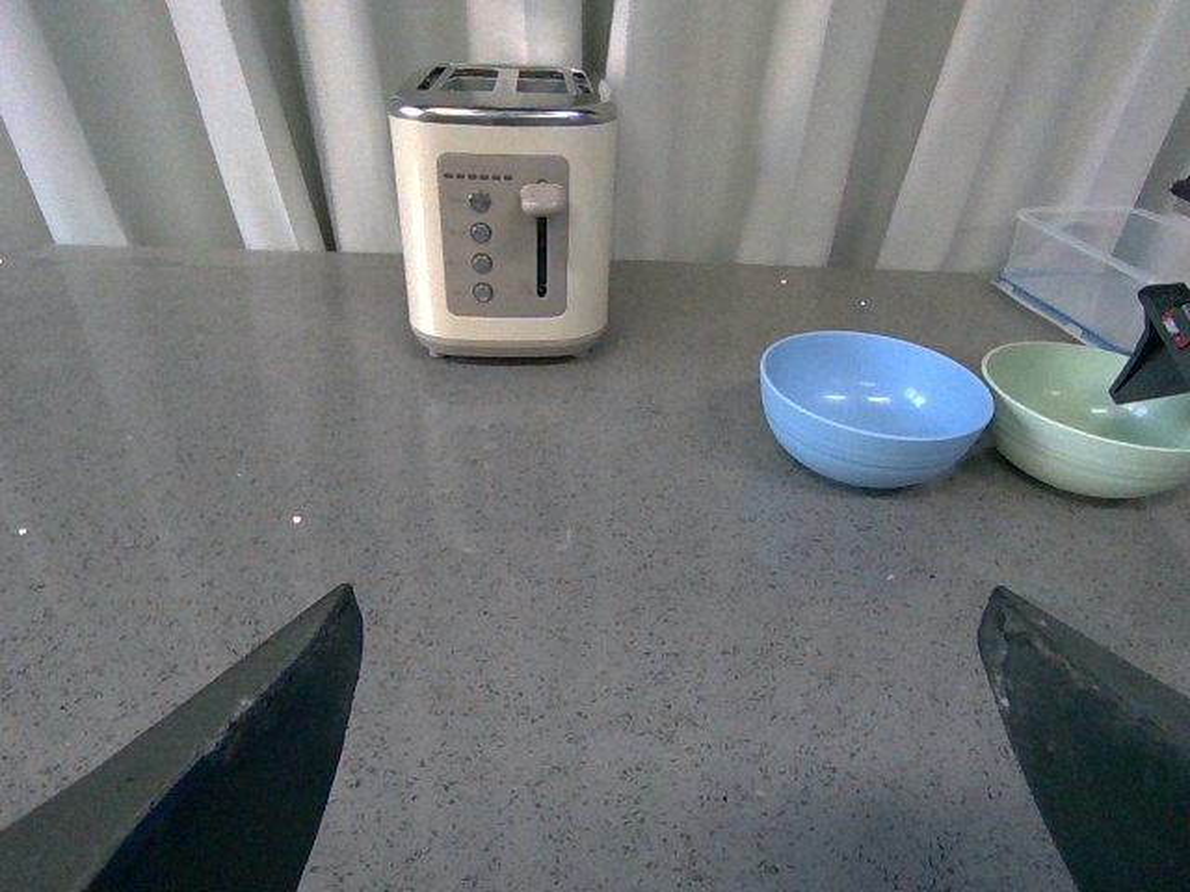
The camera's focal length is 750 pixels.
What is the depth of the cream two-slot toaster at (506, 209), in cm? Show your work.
Real span: about 14.0 cm
Opposite edges: (400, 209), (610, 209)
Span in pixels = 610 - 400 = 210 px
Depth = focal length * real span / span in pixels = 750 * 14.0 / 210 = 50.0 cm
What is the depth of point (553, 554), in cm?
38.0
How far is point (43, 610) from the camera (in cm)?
33.4
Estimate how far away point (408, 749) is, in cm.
28.1
